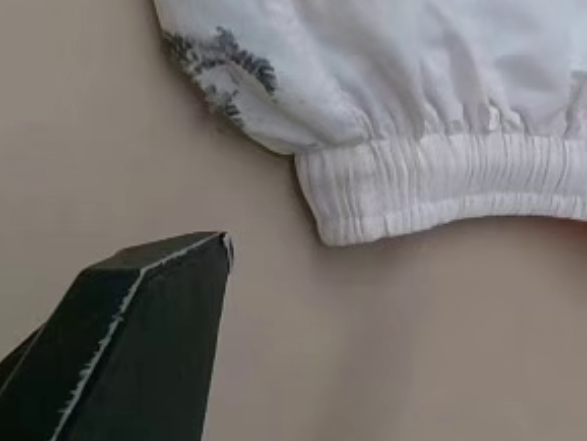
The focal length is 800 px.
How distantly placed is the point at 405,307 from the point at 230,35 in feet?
0.267

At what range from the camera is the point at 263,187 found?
191mm

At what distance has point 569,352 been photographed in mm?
245

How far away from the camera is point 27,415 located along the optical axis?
0.063m

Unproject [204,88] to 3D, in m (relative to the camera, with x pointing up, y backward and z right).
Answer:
(0.029, -0.185, -0.019)

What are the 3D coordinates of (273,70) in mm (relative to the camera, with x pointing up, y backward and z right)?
(33, -182, -4)

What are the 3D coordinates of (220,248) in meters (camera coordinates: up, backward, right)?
(-0.004, -0.105, -0.009)

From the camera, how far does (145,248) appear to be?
0.096 meters

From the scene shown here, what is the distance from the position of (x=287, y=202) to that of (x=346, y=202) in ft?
0.045

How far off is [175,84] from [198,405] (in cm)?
10.6

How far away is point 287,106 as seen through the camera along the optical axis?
0.603 feet

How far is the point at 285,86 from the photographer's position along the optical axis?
0.183 metres

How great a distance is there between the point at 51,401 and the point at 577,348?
0.214 m

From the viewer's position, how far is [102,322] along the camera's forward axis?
0.071 meters

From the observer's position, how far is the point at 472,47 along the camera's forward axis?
211mm

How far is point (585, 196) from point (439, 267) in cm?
5.9

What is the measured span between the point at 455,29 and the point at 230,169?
73mm

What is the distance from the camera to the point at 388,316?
206 mm
